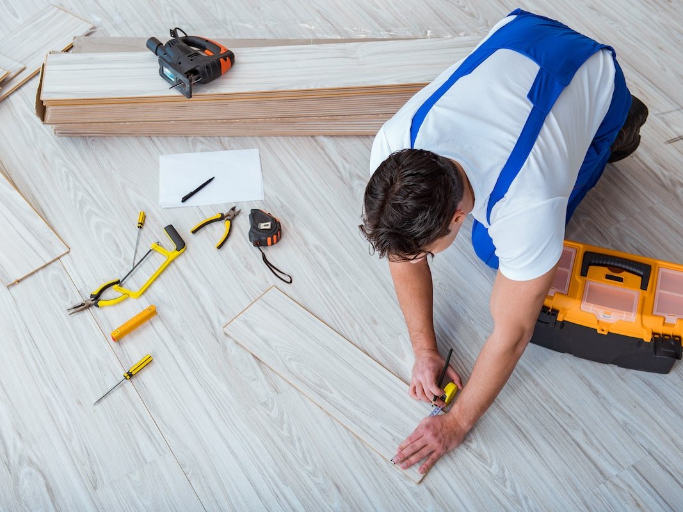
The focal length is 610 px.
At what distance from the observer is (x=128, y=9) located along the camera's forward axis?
3.10 meters

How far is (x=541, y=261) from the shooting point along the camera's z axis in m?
1.53

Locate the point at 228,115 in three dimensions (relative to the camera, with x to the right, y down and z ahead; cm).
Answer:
(-48, -59, 257)

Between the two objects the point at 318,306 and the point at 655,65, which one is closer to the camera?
the point at 318,306

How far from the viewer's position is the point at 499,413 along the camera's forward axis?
6.73 ft

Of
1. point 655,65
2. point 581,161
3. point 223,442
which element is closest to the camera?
point 581,161

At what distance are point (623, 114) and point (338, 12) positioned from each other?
1.64 meters

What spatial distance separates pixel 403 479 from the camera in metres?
1.93

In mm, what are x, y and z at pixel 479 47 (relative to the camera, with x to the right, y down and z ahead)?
(409, -621, 1819)

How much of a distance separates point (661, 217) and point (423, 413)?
1312mm

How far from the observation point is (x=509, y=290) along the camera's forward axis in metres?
1.61

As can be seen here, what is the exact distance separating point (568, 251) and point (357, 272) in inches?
29.7

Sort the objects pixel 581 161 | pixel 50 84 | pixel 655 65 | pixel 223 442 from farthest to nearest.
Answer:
pixel 655 65 > pixel 50 84 > pixel 223 442 > pixel 581 161

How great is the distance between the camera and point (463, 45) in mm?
2621

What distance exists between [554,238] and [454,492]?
895 mm

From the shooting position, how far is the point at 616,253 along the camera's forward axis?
2050mm

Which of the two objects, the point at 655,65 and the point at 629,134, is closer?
the point at 629,134

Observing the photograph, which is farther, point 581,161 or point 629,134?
point 629,134

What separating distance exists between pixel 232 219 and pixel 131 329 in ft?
1.89

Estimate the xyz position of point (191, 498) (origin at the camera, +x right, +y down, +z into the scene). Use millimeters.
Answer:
(-466, 755, 1891)

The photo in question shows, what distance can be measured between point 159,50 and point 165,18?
28.1 inches

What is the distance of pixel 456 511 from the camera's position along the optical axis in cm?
189

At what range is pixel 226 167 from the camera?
2554 mm
